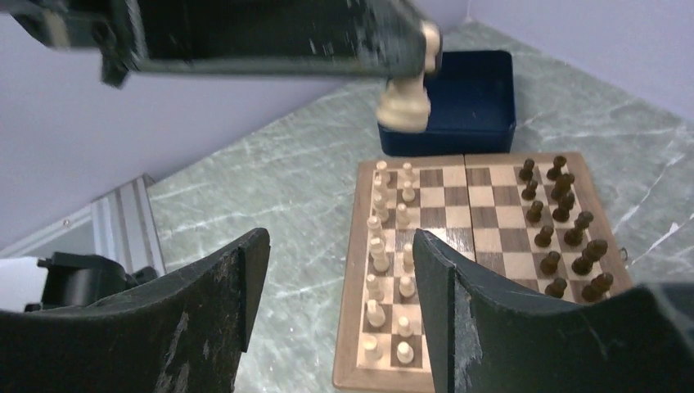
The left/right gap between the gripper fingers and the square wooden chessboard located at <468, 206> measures 14 cm right.
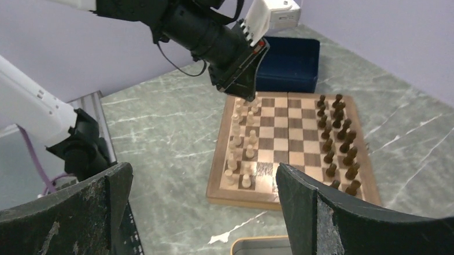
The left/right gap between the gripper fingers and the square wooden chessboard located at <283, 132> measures 15 cm right.
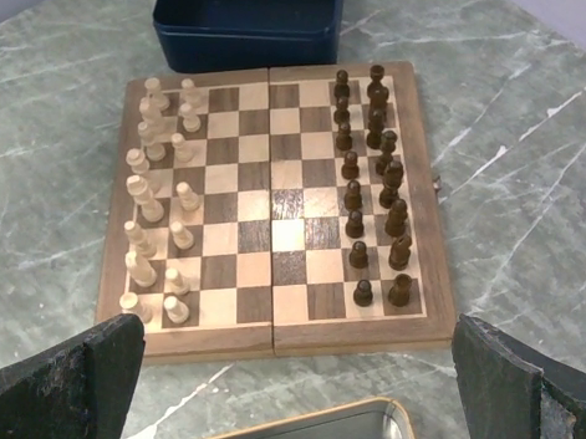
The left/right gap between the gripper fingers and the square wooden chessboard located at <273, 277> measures 3 cm left.
